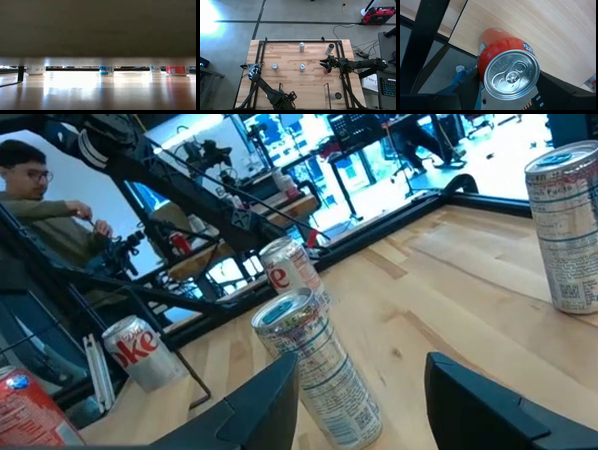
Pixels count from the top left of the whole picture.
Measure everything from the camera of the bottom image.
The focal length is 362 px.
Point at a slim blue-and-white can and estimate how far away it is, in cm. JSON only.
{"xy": [320, 374], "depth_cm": 26.0}
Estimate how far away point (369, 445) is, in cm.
30.3
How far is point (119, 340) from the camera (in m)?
0.498
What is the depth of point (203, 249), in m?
1.709
